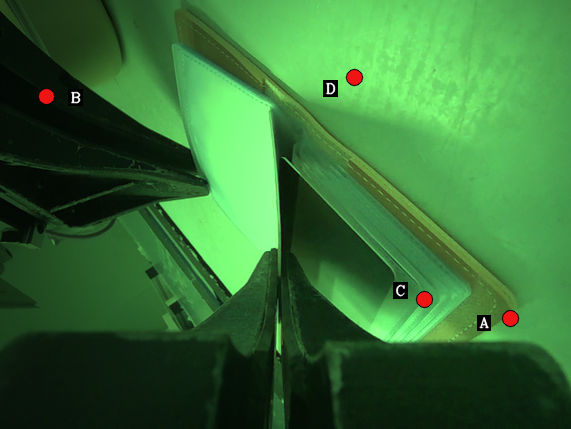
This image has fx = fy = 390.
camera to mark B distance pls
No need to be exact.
about 166mm

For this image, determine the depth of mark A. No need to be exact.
about 102mm

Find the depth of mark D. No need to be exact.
about 101mm

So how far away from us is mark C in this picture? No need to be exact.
about 105mm

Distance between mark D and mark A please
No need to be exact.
about 76mm

